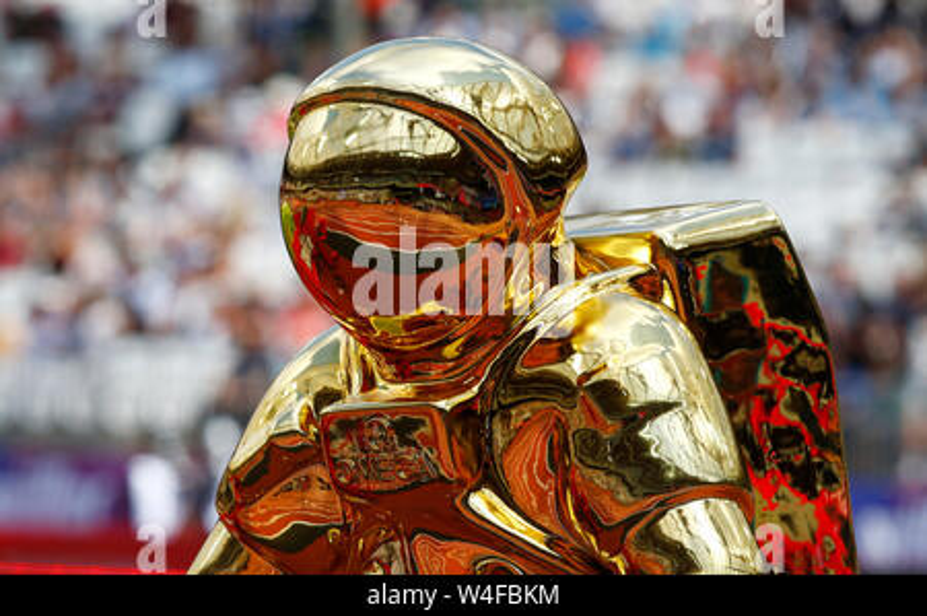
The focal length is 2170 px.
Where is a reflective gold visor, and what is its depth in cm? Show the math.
Pixel: (388, 163)
Edges: (291, 141), (497, 190)
Size in pixels = √((497 − 291)² + (190 − 141)²) = 212 px
True size ≈ 23.0 cm
Distance = focal length × true size ÷ size in pixels = 2170 × 23.0 ÷ 212 = 235.4 cm
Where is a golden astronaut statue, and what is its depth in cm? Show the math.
Pixel: (526, 355)
Edges: (285, 237), (847, 509)
Size in pixels = √((847 − 285)² + (509 − 237)²) = 624 px
True size ≈ 69.4 cm
Distance = focal length × true size ÷ size in pixels = 2170 × 69.4 ÷ 624 = 241.3 cm
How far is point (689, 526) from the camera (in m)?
2.313
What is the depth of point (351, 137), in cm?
237.4
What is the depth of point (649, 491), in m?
2.313
